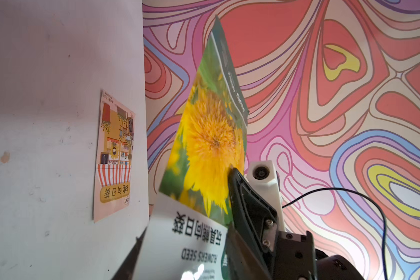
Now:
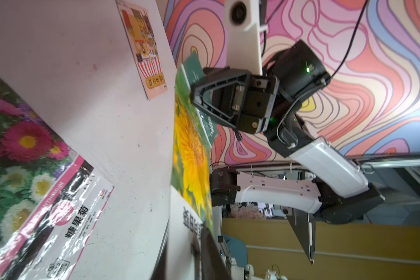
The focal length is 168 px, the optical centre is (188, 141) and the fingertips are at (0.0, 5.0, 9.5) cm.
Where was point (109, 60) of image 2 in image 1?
[44, 151]
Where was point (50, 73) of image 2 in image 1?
out of view
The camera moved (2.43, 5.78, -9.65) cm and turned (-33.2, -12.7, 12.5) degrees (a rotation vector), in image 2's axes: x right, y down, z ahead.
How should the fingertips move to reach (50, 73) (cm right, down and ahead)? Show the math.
In image 1: out of view, so can't triangulate
Depth ~ 17.9 cm
Right of the camera ~ -14.8 cm
Down from the camera ~ -6.8 cm
From the fingertips = (right, down, depth) - fingertips = (-14.8, -6.8, 17.9) - (0.0, 5.0, 9.5) = (-14.8, -11.8, 8.4) cm
Between the fingers? no
